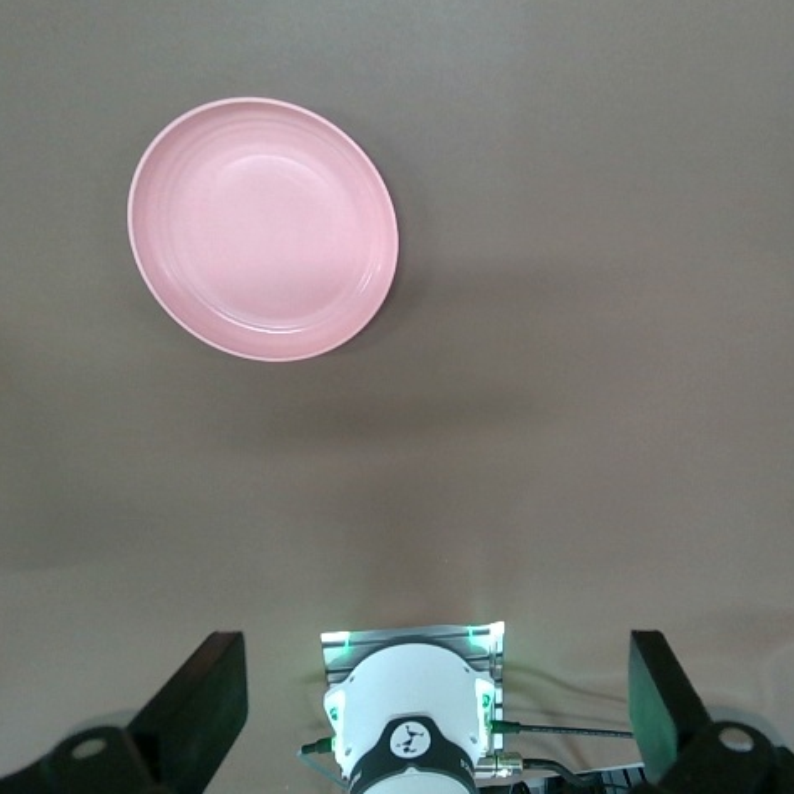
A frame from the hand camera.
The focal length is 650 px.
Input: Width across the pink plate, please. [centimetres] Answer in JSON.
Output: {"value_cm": 20.0}
